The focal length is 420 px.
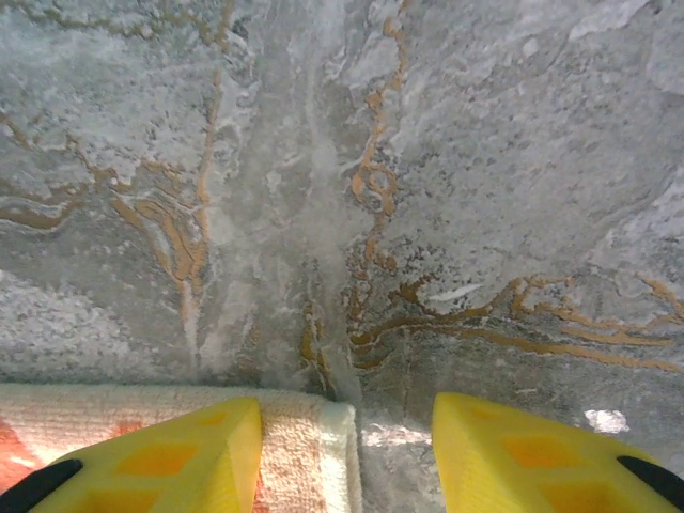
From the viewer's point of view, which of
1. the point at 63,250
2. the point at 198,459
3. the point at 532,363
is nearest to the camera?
the point at 198,459

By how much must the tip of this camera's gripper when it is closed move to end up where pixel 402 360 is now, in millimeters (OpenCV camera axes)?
(12, -12, 0)

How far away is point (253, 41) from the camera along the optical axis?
0.088 m

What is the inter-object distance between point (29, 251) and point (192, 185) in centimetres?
5.4

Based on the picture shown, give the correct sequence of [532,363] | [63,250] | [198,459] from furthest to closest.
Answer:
[63,250], [532,363], [198,459]

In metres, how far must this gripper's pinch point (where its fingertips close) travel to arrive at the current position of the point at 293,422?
0.013

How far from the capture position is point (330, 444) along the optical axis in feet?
0.306

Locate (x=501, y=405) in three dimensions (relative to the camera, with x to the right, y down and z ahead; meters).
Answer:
(0.032, 0.030, 0.083)

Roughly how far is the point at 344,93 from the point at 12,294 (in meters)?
0.107

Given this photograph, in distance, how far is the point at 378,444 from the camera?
99 mm

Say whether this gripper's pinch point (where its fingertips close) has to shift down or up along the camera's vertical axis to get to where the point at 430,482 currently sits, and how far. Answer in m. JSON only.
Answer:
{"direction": "down", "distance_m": 0.018}

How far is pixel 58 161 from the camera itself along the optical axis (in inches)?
4.11

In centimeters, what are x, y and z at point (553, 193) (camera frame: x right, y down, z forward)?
(4.1, -1.2, 8.0)

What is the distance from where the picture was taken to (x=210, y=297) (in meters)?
0.102

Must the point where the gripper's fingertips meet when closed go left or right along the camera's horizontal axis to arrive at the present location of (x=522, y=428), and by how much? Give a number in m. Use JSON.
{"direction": "right", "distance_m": 0.030}

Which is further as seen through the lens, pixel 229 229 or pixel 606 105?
pixel 229 229

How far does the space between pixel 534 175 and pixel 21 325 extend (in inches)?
5.43

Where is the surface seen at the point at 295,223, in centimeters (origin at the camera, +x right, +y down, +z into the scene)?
(-1.1, -0.7, 9.3)

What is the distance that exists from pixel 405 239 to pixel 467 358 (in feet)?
0.095

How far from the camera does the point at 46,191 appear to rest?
107 mm

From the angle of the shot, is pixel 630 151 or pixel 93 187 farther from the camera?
pixel 93 187

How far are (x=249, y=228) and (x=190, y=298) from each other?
2.4 centimetres

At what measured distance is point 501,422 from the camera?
7.5 centimetres

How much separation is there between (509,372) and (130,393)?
9.4cm

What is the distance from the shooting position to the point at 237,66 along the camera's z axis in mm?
90

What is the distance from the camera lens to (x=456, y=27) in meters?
0.079

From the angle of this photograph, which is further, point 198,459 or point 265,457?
point 265,457
